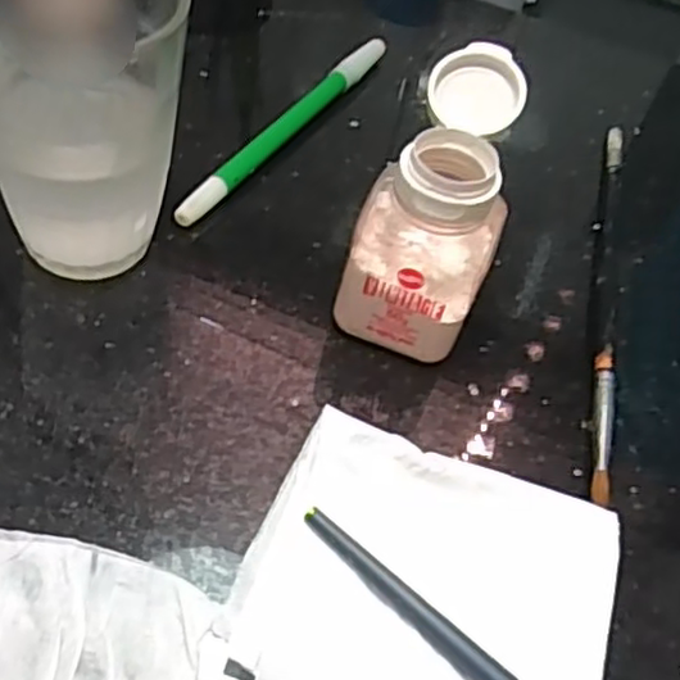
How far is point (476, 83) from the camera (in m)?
0.249
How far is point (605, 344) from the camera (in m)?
0.295
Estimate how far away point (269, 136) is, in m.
0.332
